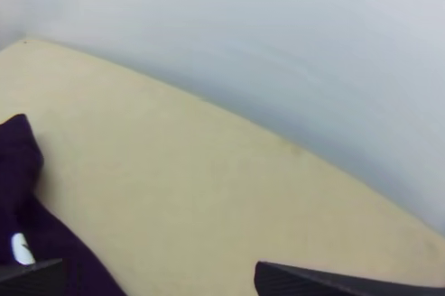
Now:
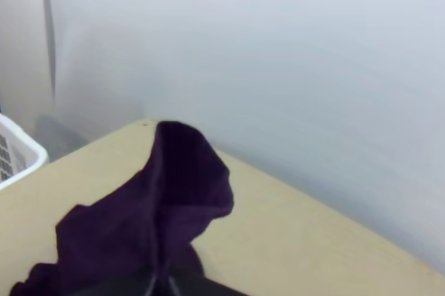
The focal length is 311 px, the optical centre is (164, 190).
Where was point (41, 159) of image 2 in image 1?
out of view
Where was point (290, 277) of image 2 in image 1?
[130, 151]
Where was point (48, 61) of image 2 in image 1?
out of view
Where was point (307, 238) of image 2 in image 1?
[155, 119]
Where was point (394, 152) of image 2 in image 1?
[244, 36]
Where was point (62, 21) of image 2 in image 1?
out of view
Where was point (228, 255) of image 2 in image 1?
[75, 137]
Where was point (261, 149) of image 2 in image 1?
[122, 48]
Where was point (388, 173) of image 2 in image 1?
[241, 57]
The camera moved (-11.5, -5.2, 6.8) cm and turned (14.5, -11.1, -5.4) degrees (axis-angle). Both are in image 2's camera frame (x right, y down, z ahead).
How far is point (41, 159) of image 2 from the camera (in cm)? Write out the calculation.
In image 1: out of view, so can't triangulate
Depth ≈ 52.1 cm
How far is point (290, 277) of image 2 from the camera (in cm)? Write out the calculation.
In image 1: (130, 151)
Lens distortion: too large to triangulate
Depth ≈ 34.0 cm
